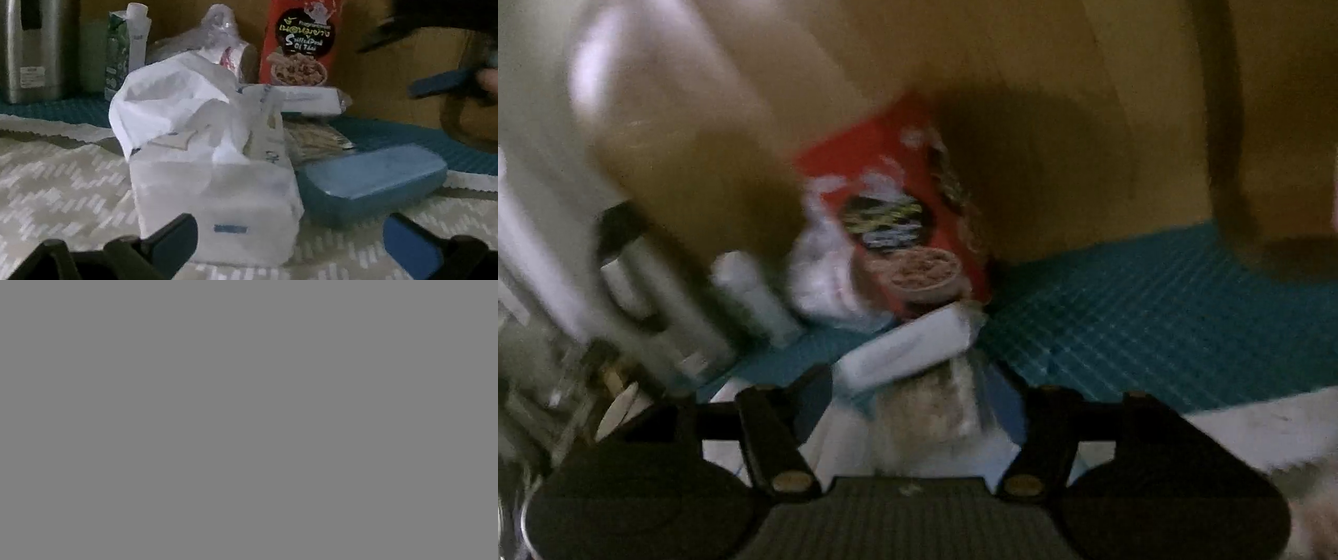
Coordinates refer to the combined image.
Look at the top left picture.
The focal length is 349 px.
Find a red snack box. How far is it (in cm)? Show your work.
Location: (301, 27)
Opposite edges: (267, 23), (336, 35)
Size in the image = √((336 - 267)² + (35 - 23)²) = 70 px
Physical size ≈ 8.2 cm
Distance from the camera = focal length × physical size / size in the image = 349 × 8.2 / 70 = 40.9 cm
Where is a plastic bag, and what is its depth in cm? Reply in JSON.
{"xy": [217, 36], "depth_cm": 44.1}
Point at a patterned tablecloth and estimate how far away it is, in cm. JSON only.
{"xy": [7, 213], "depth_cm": 16.2}
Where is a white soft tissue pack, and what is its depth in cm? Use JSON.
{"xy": [212, 186], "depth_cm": 16.0}
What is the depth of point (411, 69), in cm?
51.5
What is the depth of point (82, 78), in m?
0.408
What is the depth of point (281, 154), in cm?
22.0
